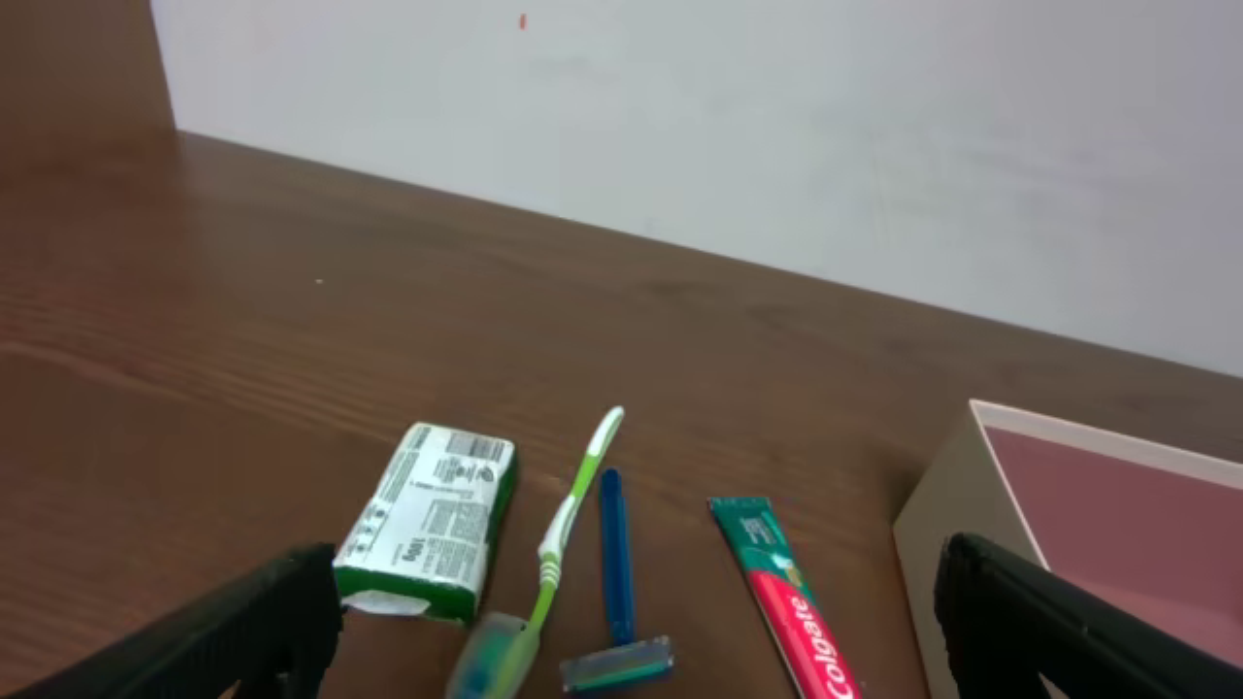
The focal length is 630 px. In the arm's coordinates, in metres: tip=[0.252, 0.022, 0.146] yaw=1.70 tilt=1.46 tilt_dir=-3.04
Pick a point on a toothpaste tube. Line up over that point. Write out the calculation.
Toothpaste tube: at (795, 620)
Spot straight below the gripper: below the picture
Gap right in the picture ~ 0.104 m
Gap up in the picture ~ 0.100 m
Picture right, in the arm's axes = (cos(yaw), sin(yaw)) = (cos(1.70), sin(1.70)) = (-0.129, 0.992)
Picture up, in the arm's axes = (-sin(yaw), cos(yaw)) = (-0.992, -0.129)
Move = gap right * picture right + gap up * picture up = 0.104 * (-0.129, 0.992) + 0.100 * (-0.992, -0.129) = (-0.113, 0.090) m
Goal = tip + move = (0.252, 0.022) + (-0.113, 0.090) = (0.139, 0.112) m
Length of the move = sqrt((-0.113)**2 + 0.090**2) = 0.144 m
Lined up before moving (within 0.02 m)? 0.144 >= 0.02, so no
